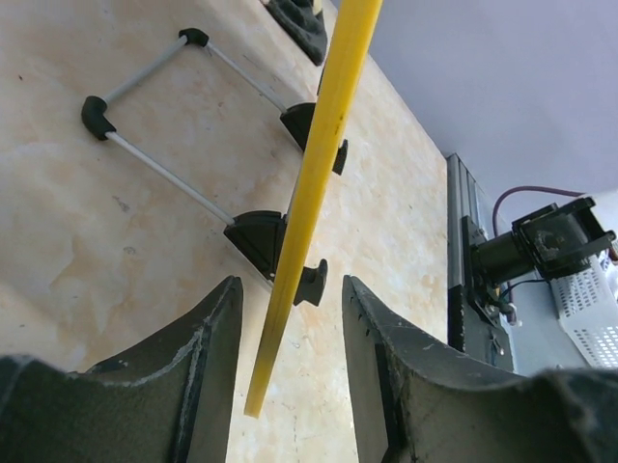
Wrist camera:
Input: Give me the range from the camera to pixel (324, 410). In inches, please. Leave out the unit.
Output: 10.1
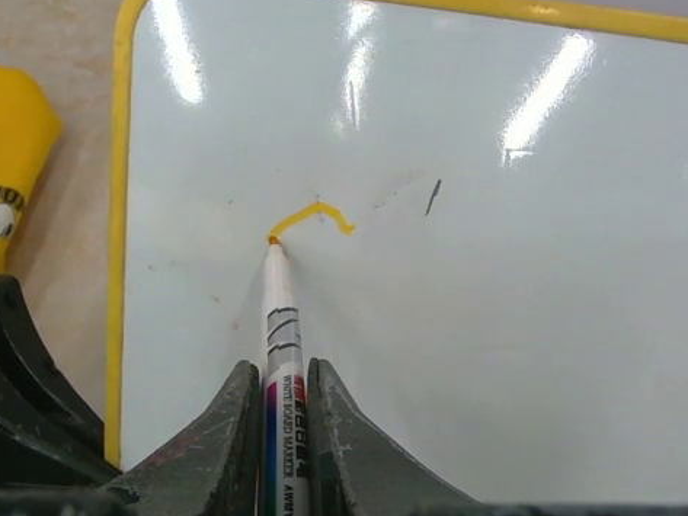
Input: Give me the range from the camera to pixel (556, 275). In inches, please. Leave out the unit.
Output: 7.4
